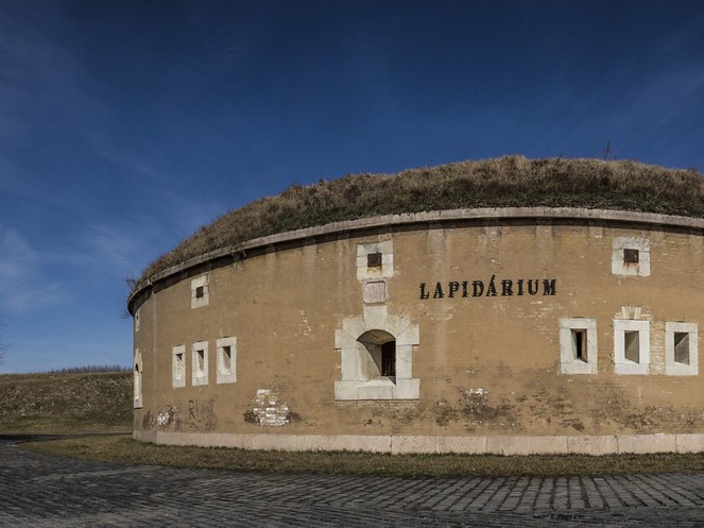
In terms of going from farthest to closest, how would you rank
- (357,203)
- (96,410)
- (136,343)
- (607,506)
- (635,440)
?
(96,410), (136,343), (357,203), (635,440), (607,506)

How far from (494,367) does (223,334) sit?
262 inches

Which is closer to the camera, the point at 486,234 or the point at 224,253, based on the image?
the point at 486,234

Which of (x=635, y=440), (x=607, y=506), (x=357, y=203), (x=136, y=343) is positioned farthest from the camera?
(x=136, y=343)

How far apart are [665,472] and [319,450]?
685 centimetres

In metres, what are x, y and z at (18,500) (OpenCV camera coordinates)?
(-3.73, 2.73, 11.22)

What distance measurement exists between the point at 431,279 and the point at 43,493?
6929mm

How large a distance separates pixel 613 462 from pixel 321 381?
589cm

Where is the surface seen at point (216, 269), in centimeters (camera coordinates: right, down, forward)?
(-281, 11, 2006)

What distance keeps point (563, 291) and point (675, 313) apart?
2141 mm

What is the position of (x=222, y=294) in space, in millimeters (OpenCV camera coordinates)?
(-2634, 652, 19718)

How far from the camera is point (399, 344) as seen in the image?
52.8 feet

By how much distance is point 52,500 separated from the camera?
1113 cm

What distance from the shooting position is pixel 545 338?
49.2ft

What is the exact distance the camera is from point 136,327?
26.1 metres

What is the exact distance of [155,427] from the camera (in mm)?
22339

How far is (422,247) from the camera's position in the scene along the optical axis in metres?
16.1

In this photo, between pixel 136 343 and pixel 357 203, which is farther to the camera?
pixel 136 343

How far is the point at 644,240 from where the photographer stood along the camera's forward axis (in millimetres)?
15275

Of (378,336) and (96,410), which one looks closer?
(378,336)

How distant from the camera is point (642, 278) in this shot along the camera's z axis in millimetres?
15123

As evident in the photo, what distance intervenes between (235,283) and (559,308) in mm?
7303

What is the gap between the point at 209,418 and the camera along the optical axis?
19659mm
